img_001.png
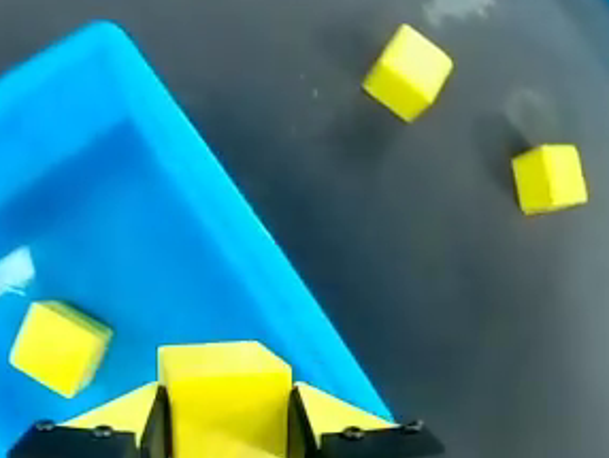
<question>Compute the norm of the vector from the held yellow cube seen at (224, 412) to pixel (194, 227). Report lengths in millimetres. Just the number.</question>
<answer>116</answer>
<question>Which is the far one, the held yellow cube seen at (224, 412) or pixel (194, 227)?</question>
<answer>pixel (194, 227)</answer>
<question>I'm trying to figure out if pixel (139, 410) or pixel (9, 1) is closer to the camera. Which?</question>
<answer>pixel (139, 410)</answer>
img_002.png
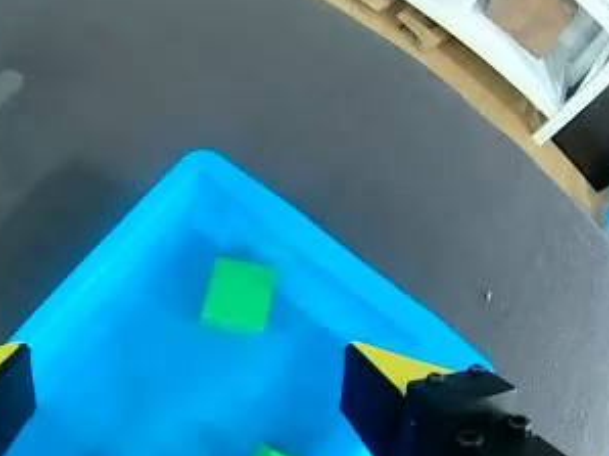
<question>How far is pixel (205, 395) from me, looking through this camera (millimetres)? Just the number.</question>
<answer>203</answer>
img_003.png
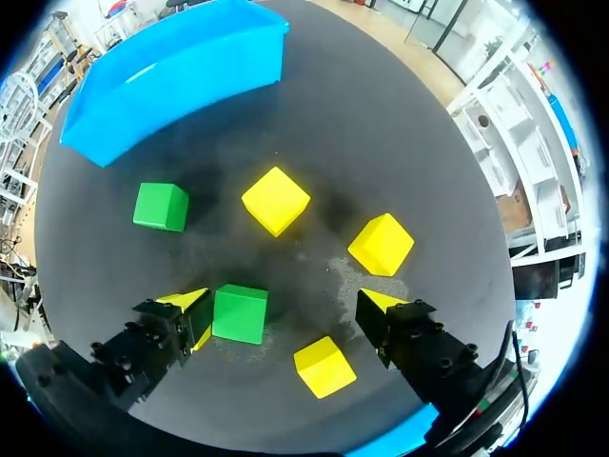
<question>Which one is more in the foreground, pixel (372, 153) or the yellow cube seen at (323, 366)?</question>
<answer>yellow cube seen at (323, 366)</answer>
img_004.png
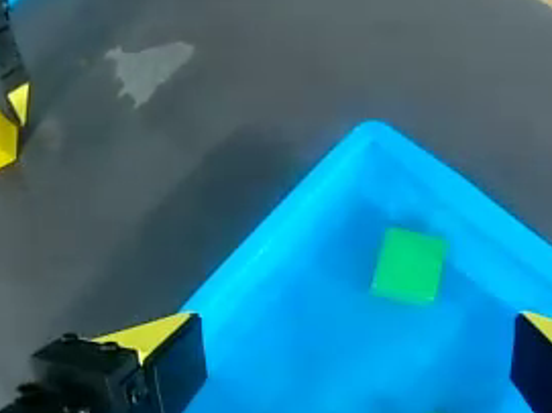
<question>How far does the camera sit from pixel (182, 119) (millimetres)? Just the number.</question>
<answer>276</answer>
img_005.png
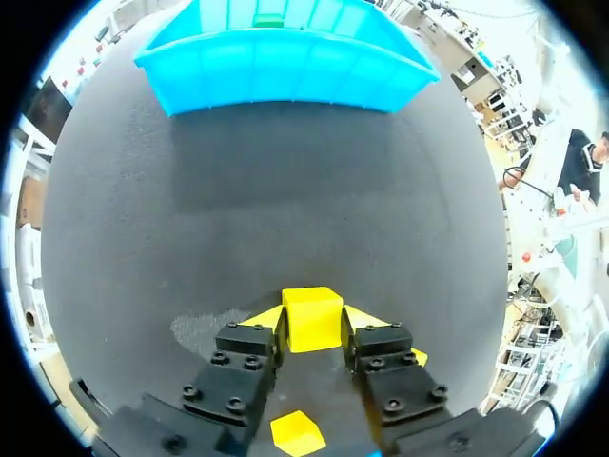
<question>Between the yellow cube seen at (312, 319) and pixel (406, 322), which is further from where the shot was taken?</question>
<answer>pixel (406, 322)</answer>
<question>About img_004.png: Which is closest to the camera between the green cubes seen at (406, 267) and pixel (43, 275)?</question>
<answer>green cubes seen at (406, 267)</answer>
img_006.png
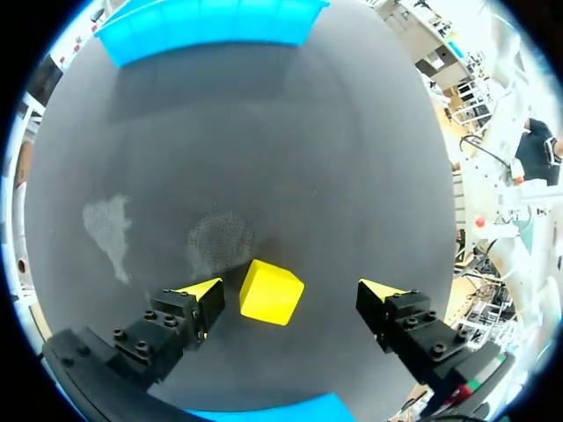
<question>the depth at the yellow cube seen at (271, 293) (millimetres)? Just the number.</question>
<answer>97</answer>
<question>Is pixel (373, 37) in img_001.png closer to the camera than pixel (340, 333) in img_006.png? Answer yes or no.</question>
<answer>No</answer>
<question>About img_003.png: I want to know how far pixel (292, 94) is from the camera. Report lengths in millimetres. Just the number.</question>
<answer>164</answer>
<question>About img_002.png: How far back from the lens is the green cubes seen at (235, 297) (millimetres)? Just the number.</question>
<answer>197</answer>
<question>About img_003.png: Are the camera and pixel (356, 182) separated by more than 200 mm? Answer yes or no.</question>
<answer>No</answer>
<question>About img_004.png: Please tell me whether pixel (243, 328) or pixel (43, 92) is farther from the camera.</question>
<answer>pixel (43, 92)</answer>
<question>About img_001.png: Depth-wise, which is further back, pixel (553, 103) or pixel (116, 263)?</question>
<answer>pixel (553, 103)</answer>
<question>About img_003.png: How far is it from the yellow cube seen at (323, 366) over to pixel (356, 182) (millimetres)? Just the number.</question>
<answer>131</answer>
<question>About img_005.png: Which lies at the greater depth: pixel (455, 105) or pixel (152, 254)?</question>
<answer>pixel (455, 105)</answer>
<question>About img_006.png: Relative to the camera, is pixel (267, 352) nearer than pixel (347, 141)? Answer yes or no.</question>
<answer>Yes</answer>
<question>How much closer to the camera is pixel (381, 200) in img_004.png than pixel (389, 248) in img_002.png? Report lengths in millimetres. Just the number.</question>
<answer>44</answer>
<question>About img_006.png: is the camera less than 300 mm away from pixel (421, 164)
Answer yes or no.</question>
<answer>Yes</answer>
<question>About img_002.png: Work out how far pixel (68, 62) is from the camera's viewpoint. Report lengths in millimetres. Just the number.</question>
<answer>251</answer>
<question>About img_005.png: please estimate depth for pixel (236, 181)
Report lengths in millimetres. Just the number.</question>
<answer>128</answer>
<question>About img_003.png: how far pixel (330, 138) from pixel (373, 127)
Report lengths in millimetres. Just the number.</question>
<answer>47</answer>
